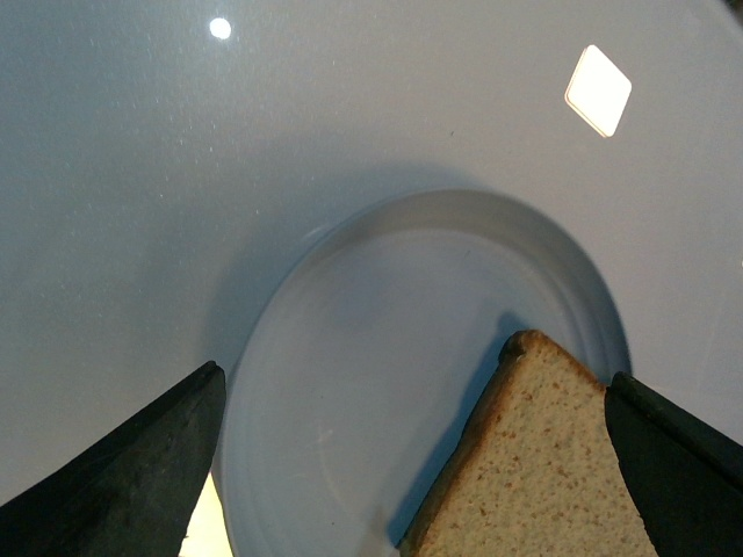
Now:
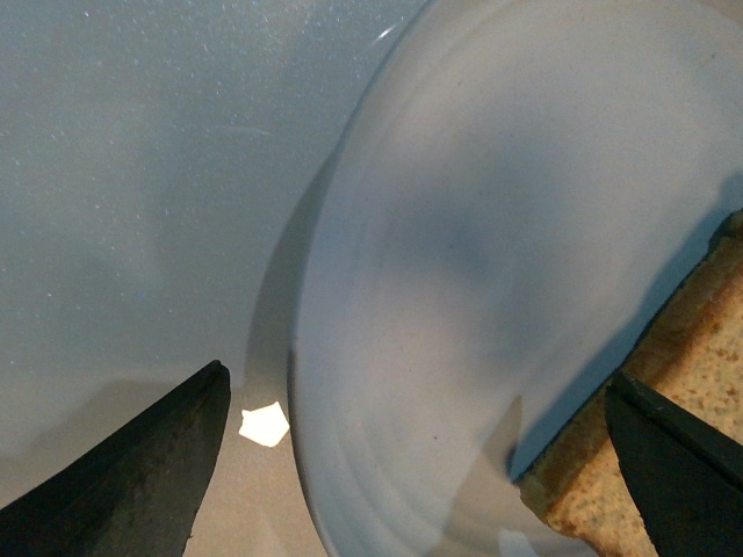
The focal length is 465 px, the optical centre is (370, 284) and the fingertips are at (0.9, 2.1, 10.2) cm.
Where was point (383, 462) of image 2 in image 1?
[298, 546]
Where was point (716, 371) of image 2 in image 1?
[504, 447]
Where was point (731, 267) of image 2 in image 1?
[503, 377]
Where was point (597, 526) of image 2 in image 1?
out of view
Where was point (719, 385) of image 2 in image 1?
[507, 455]
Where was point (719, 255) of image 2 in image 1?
[502, 368]
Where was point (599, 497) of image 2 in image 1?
[443, 545]
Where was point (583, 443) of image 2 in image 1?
[430, 510]
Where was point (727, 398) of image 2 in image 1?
[514, 463]
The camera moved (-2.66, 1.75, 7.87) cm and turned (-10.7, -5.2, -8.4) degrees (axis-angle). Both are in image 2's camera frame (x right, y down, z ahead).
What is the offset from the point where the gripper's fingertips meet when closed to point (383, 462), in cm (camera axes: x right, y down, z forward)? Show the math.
In image 1: (298, 546)
Lens distortion: small
With the camera's turn undone = (298, 546) rotated by (10.7, 5.2, 8.4) degrees = (317, 430)
Parallax in x = 317 − 383 = -66 px
Pixels from centre = 317 − 370 = -53 px
Depth = (focal length × move right − pixels from centre × move ahead) ÷ parallax = (465 × (-2.66) − (-53) × 7.87) ÷ (-66) = (-1236.9 − (-417.11)) ÷ (-66) = -819.79 ÷ (-66) = 12.4 cm
Right of the camera = (x − centre x) × depth ÷ focal length = (383 − 370) × 12.4 ÷ 465 = 0.3 cm
Down from the camera = (y − centre y) × depth ÷ focal length = (462 − 284) × 12.4 ÷ 465 = 4.7 cm
Offset = (right, down, depth) − fingertips = (0.3, 4.7, 12.4) − (0.9, 2.1, 10.2) = (-0.6, 2.6, 2.2) cm
Is that point where the fingertips would close? no
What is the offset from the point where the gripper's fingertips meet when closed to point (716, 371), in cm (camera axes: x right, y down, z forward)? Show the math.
In image 1: (504, 447)
Lens distortion: small
With the camera's turn undone = (504, 447) rotated by (10.7, 5.2, 8.4) degrees = (524, 378)
Parallax in x = 524 − 716 = -192 px
Pixels from centre = 524 − 370 = 154 px
Depth = (focal length × move right − pixels from centre × move ahead) ÷ parallax = (465 × (-2.66) − 154 × 7.87) ÷ (-192) = (-1236.9 − 1211.98) ÷ (-192) = -2448.88 ÷ (-192) = 12.8 cm
Right of the camera ≈ 9.7 cm
Down from the camera ≈ 2.4 cm
Offset = (right, down, depth) − fingertips = (9.7, 2.4, 12.8) − (0.9, 2.1, 10.2) = (8.8, 0.3, 2.6) cm
Is that point where the fingertips would close? no
